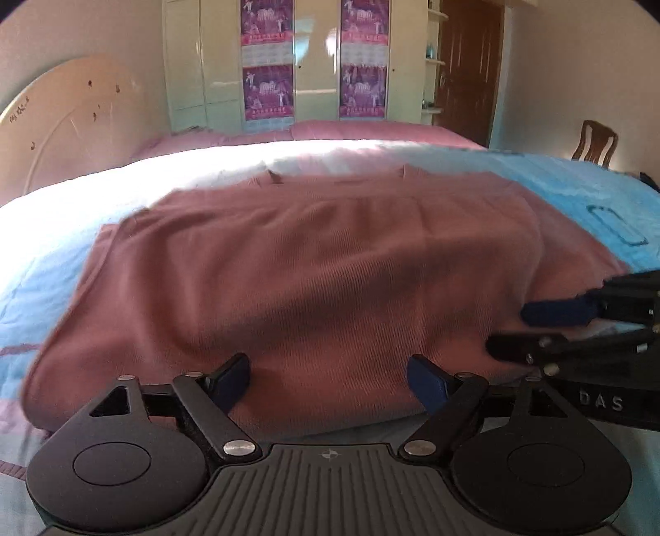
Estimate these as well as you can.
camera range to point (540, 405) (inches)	2.8
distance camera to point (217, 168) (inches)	13.7
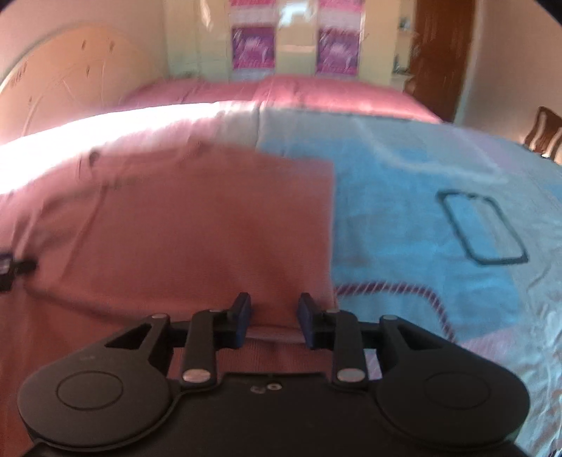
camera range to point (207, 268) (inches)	6.9
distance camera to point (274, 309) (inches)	6.0
